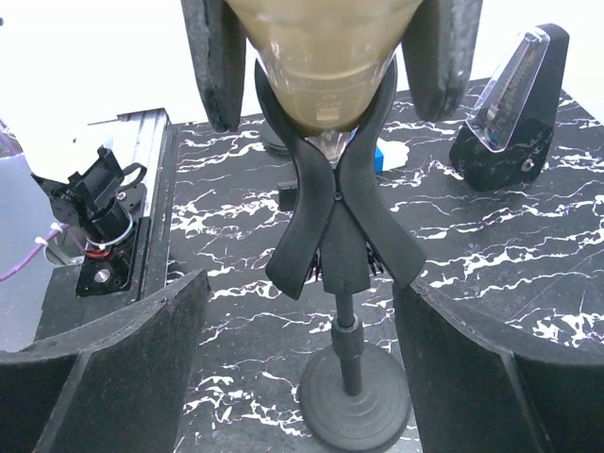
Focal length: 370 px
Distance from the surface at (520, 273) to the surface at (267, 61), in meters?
0.464

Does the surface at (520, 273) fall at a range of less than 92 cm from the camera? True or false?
True

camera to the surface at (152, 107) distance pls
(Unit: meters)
0.724

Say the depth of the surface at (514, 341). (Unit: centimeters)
7.8

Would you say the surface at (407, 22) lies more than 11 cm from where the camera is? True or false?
False

